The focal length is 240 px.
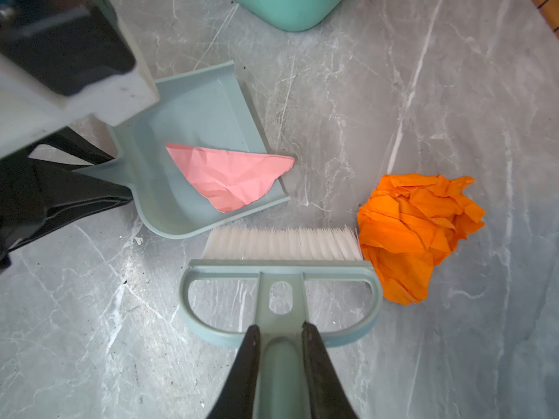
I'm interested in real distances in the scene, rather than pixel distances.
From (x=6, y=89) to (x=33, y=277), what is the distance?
7.80 inches

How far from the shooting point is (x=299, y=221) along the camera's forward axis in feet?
0.721

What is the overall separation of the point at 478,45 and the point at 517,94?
6.7 centimetres

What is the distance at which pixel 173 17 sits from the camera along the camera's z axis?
0.245 metres

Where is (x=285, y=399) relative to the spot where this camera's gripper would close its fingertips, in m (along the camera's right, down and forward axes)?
(0.002, -0.002, -0.034)

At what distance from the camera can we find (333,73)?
0.244 meters

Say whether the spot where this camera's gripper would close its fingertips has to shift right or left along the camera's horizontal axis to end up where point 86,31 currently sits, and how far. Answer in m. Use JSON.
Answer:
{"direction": "left", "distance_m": 0.059}

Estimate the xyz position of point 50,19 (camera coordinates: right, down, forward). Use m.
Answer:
(-0.064, -0.050, 0.065)

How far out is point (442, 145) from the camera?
0.240m

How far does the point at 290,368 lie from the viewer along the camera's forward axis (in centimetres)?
7.1

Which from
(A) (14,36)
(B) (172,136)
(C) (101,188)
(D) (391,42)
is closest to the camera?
(A) (14,36)

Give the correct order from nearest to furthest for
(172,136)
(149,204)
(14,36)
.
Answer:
(14,36), (149,204), (172,136)

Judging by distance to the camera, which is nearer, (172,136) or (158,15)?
(172,136)

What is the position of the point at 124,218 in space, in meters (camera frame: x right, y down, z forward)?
(-0.138, 0.007, 0.212)

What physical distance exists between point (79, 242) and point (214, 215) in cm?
11.8

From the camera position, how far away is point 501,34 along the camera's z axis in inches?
10.41

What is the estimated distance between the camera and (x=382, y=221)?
0.208 metres

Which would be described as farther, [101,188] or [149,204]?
[149,204]

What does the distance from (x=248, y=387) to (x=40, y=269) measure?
240 millimetres

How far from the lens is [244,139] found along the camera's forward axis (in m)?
0.221

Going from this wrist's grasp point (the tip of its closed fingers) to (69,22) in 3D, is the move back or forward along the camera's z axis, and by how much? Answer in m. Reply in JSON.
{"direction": "back", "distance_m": 0.029}

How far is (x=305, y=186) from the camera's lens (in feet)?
0.738

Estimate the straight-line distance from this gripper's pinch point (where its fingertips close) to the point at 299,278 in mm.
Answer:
26

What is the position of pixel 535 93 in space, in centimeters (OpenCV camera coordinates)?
(28.4, -12.1, 25.5)

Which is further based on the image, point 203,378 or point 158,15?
point 158,15

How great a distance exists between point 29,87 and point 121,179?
107mm

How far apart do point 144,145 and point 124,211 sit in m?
0.059
